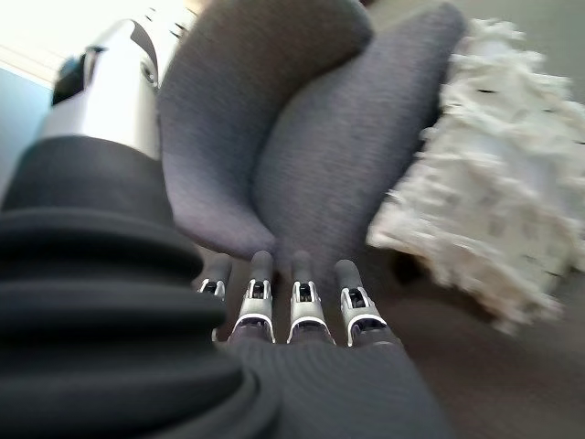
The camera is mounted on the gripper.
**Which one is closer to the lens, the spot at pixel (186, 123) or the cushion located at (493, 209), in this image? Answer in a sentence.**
The closer one is the cushion located at (493, 209).

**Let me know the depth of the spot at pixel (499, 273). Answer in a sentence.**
I'd say 17.3 inches.

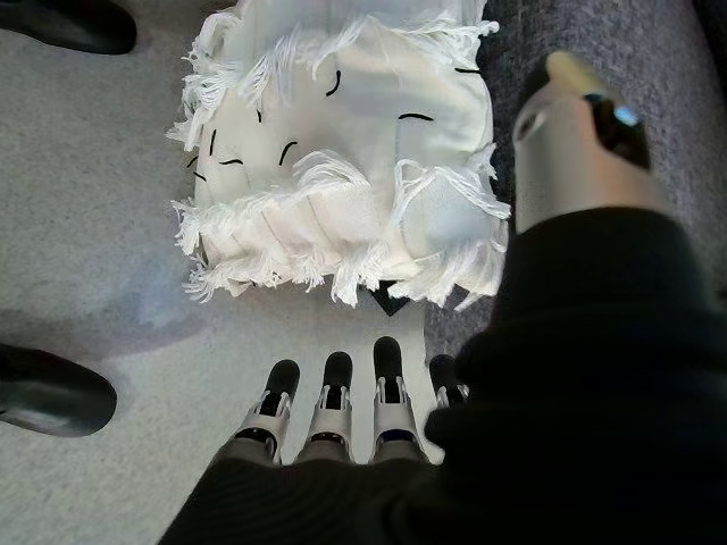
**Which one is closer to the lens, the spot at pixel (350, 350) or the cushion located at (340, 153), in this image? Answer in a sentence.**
The closer one is the cushion located at (340, 153).

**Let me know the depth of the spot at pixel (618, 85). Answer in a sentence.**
I'd say 10.9 inches.

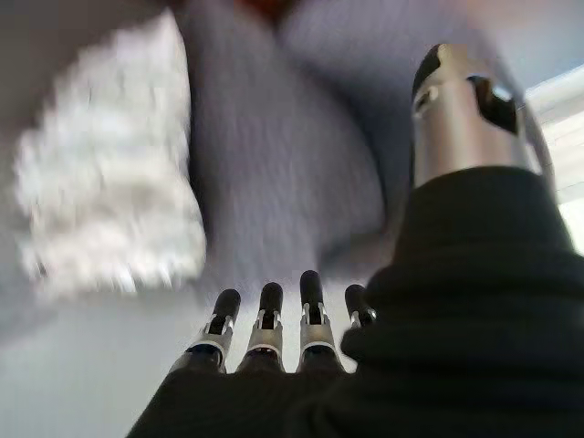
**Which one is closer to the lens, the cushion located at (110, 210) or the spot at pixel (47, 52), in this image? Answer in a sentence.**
The closer one is the cushion located at (110, 210).

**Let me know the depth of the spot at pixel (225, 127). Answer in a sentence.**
I'd say 17.2 inches.

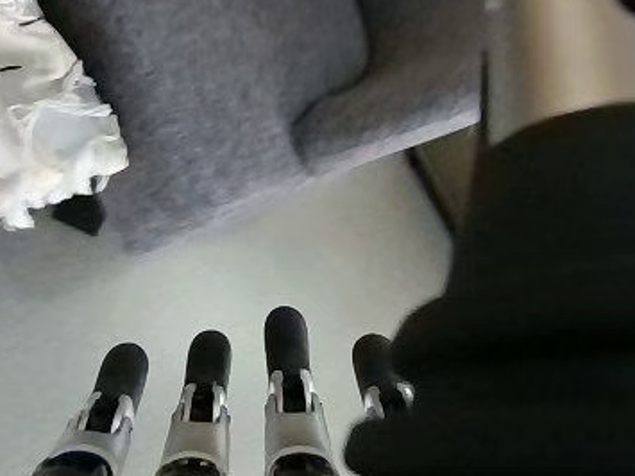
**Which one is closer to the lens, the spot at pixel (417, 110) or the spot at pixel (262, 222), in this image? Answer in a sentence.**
The closer one is the spot at pixel (417, 110).

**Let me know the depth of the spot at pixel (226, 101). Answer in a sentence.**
I'd say 21.5 inches.

